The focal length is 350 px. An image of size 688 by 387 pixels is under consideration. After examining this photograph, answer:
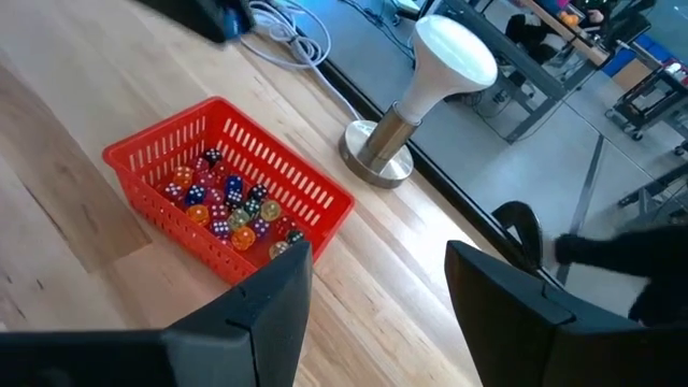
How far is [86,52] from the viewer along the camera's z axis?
0.334 meters

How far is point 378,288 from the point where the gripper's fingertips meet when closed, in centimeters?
23.2

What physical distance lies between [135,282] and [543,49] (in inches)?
135.13

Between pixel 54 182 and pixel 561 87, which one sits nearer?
pixel 54 182

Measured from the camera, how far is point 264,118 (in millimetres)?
396

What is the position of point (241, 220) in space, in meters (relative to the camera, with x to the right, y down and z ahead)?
(-0.090, 0.023, 0.285)

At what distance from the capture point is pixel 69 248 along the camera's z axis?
228 mm

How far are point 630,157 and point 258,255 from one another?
16.825 ft

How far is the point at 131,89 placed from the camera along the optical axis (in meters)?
0.332

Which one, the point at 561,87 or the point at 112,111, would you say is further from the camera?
the point at 561,87

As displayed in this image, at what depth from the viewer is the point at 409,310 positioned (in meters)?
0.331

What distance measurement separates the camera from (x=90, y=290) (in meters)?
0.220

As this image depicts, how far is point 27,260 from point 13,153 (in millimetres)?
89

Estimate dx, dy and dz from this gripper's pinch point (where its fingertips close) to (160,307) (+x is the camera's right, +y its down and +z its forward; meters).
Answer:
(-0.140, 0.059, 0.124)

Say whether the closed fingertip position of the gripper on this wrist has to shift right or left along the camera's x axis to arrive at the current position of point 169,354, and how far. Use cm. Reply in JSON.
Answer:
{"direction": "left", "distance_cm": 2.9}

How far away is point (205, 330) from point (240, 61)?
0.442 meters

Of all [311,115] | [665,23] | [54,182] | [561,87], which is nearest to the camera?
[54,182]

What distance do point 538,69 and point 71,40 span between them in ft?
10.179

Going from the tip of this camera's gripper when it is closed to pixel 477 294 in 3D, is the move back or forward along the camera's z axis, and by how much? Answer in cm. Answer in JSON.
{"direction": "back", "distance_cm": 2.6}

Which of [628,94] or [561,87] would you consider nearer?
[561,87]

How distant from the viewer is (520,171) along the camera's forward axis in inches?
101.37

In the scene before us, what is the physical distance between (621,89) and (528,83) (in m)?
2.535

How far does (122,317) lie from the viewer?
0.220 m

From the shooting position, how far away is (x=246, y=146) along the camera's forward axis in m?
0.310

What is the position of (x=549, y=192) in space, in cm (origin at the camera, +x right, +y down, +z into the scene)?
(147.7, 0.1, 257.5)

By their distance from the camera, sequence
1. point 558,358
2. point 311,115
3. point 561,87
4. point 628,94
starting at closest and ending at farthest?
1. point 558,358
2. point 311,115
3. point 561,87
4. point 628,94

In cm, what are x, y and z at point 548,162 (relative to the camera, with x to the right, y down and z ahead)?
(166.6, -25.4, 291.9)
